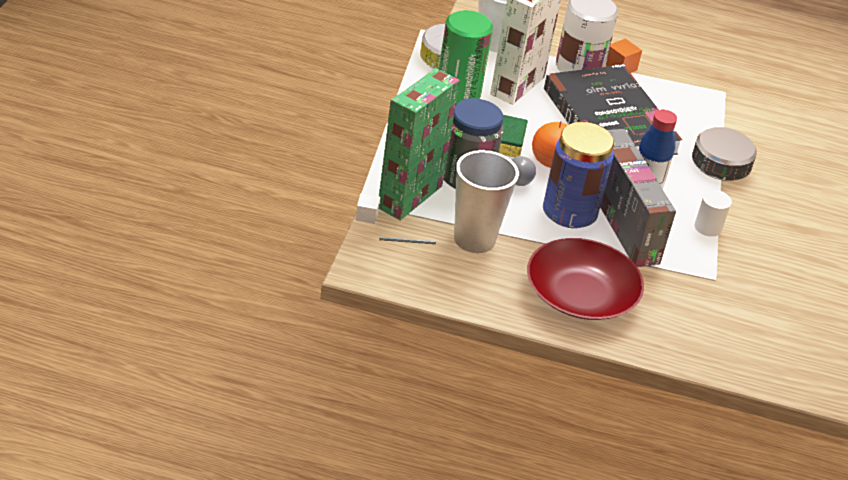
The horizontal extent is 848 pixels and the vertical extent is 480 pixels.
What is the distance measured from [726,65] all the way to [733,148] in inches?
10.65

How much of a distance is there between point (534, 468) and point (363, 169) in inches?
32.78

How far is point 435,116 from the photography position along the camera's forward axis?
177.4 centimetres

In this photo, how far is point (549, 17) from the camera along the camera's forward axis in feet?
6.633

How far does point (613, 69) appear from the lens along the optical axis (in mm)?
2108

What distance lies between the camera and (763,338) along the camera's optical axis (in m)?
1.752

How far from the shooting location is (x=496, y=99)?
6.762 ft

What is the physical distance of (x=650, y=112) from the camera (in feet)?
6.679

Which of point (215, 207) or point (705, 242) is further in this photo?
point (215, 207)

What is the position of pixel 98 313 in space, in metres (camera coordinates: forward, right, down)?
(2.594, -0.586, 0.132)

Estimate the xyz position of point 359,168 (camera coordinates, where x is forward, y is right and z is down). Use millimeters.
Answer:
(2999, -134, -149)

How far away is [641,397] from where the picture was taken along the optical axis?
8.518 feet

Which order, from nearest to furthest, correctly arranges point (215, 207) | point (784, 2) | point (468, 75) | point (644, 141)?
point (644, 141) → point (468, 75) → point (784, 2) → point (215, 207)

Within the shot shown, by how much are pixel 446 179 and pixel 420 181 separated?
71 millimetres

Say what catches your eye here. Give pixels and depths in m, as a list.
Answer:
- cylinder [712, 213]: 1.859 m
- box [417, 143]: 1.767 m

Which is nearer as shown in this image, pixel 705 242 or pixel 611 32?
pixel 705 242

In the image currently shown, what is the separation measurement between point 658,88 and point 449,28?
1.175 ft

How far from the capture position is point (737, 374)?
170.0 cm
